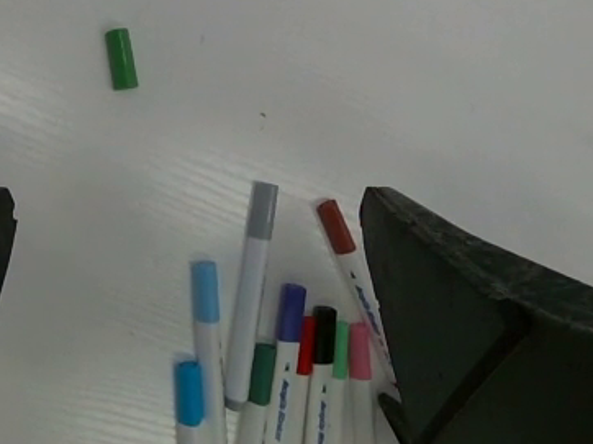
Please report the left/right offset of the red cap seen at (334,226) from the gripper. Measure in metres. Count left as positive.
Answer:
-0.076
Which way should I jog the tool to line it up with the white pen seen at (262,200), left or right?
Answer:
right
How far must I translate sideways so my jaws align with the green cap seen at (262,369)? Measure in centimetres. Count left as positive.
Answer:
-3.4
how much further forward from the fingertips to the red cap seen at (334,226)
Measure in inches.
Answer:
4.0
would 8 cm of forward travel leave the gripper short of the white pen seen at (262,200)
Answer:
yep
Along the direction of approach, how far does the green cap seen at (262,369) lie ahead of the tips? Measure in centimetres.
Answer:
3.3
